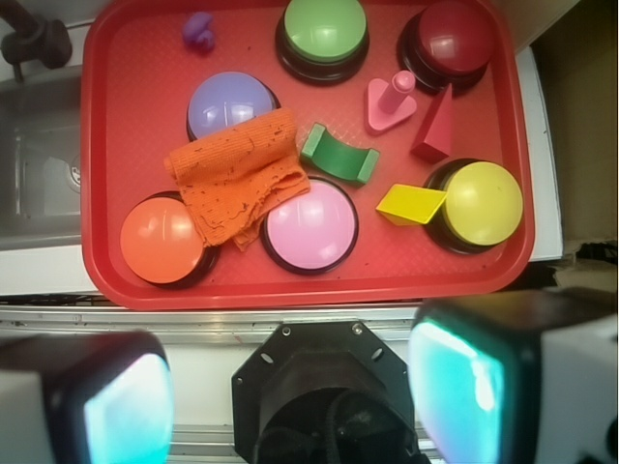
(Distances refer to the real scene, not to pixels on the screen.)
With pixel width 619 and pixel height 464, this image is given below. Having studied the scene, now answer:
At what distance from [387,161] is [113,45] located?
0.940ft

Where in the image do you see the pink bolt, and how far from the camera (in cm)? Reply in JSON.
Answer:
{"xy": [391, 101], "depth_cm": 26.1}

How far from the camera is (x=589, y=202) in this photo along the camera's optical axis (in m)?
0.276

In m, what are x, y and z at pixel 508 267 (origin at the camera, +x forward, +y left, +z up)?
(0.284, -0.197, -0.028)

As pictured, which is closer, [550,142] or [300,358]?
[300,358]

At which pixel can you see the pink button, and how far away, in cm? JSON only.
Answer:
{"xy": [311, 223], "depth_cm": 25.8}

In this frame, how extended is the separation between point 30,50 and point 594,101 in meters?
0.529

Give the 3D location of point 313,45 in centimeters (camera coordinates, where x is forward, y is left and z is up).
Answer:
(26.3, -1.7, 16.1)

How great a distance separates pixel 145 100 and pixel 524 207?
367 millimetres

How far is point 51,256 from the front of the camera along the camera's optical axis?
0.285 m

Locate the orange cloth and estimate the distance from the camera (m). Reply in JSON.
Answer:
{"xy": [237, 176], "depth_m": 0.262}

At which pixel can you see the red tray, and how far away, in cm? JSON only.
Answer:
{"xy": [106, 193], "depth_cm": 28.9}

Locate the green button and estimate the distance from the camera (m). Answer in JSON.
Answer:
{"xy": [325, 28], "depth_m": 0.263}

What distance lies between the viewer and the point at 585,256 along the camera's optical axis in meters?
0.289

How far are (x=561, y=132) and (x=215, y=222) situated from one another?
13.94 inches

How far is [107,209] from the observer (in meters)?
0.288

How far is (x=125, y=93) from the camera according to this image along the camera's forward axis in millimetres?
291

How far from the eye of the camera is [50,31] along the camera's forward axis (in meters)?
0.268

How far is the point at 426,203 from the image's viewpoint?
0.242 metres

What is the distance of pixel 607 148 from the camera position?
0.252m
